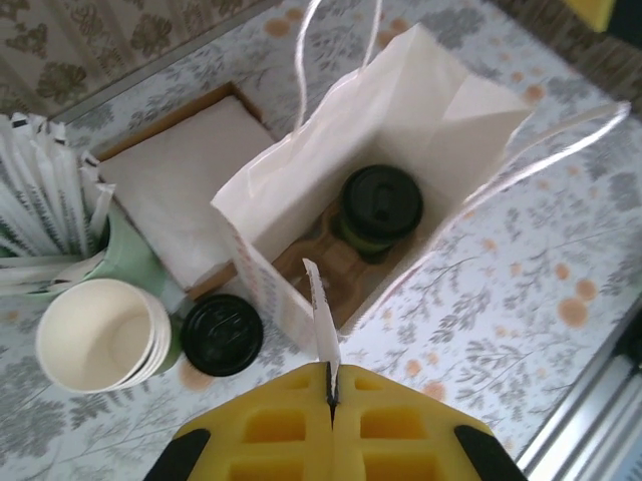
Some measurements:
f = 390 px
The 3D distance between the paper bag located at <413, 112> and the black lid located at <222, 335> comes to 12.3 inches.
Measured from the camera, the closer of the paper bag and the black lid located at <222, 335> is the paper bag.
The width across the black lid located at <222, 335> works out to 3.5 inches.
